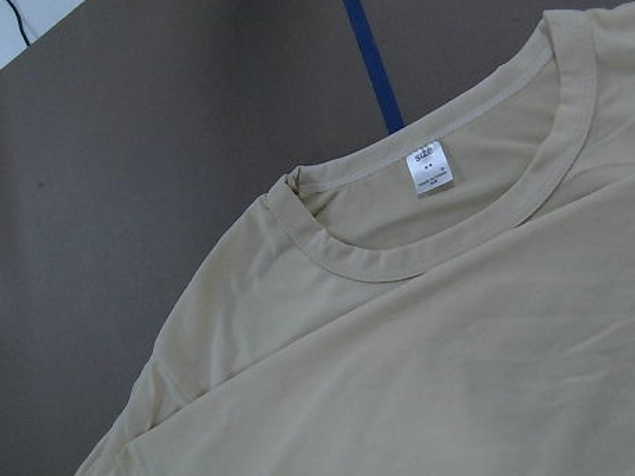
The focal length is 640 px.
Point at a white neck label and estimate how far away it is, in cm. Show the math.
Position in the image: (432, 167)
Opposite edges: (412, 175), (446, 159)
Size in the image = sqrt((446 - 412)**2 + (175 - 159)**2) = 38 px
Actual size ~ 2.0 cm
Distance from the camera = focal length * actual size / size in the image = 640 * 2.0 / 38 = 33.7 cm
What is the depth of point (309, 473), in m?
0.36
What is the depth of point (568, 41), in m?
0.31
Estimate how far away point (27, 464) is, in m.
0.47
